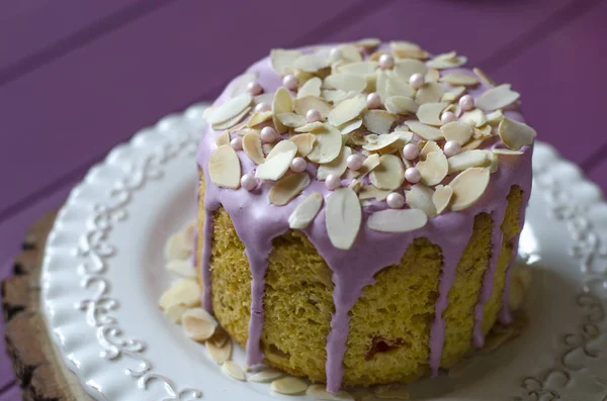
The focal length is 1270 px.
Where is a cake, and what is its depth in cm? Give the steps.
Pixel: (362, 209)
Edges: (286, 370), (438, 55)
Apparent span = sqrt((438 - 286)**2 + (370 - 55)**2) = 350 px
Physical span ~ 11.7 cm
Depth = focal length * physical span / apparent span = 1270 * 11.7 / 350 = 42.5 cm
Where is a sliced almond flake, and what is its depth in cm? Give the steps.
Pixel: (397, 220)
Edges: (367, 222), (427, 218)
Apparent span = sqrt((427 - 367)**2 + (222 - 218)**2) = 60 px
Physical span ~ 1.9 cm
Depth = focal length * physical span / apparent span = 1270 * 1.9 / 60 = 40.2 cm
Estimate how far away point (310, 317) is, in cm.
42.0
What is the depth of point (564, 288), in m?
0.469
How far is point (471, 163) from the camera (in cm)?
41.3
